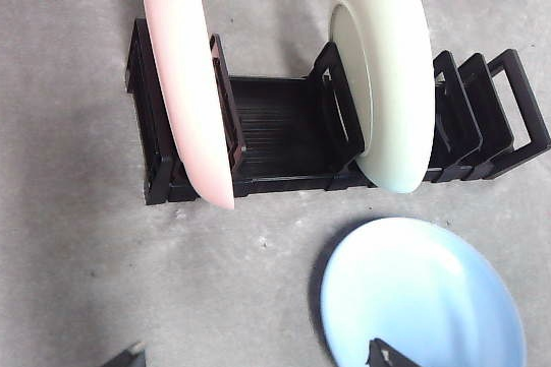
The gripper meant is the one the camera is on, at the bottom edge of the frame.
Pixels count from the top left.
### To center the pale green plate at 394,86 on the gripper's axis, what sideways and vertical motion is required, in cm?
right: 8.8 / up: 6.2

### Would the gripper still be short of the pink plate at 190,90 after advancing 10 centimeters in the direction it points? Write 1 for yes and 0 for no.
1

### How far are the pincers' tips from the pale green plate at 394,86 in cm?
24.2

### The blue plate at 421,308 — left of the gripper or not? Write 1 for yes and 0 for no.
0

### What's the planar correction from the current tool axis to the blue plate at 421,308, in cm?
right: 15.8 / down: 14.6

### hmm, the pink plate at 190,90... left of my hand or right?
left

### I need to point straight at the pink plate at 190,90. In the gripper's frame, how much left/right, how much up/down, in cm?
left: 3.6 / up: 6.2

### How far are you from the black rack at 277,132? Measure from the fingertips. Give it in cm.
35.1

